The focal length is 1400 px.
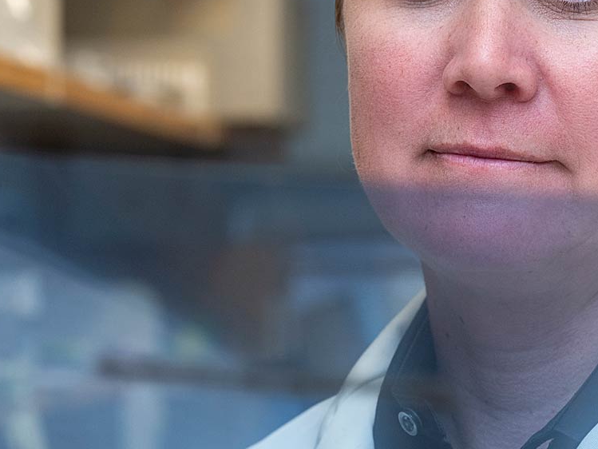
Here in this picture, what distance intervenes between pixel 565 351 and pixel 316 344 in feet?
0.42

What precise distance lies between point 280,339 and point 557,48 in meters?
0.21

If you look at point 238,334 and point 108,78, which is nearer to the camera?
point 238,334

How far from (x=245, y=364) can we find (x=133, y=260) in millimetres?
86

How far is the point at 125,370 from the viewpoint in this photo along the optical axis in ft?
2.63

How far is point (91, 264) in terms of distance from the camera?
79cm

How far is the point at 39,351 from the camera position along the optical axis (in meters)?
0.85

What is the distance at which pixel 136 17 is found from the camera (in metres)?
3.22

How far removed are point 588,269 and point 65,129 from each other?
186 cm

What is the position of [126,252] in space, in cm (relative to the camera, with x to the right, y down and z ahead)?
(-10, 2, 78)

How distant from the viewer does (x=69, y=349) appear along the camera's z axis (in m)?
0.84

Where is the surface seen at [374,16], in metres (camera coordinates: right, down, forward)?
(0.04, -0.11, 0.76)

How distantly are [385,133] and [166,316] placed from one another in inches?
6.5

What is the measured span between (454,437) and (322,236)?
130 mm

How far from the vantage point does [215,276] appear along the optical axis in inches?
30.2

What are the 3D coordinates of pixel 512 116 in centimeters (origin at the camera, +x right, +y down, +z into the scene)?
(10, -5, 69)

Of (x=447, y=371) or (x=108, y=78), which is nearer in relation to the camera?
(x=447, y=371)

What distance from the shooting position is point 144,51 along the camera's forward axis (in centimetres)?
317

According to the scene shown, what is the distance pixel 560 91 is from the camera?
0.69m

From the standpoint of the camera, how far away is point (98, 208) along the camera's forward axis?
79cm
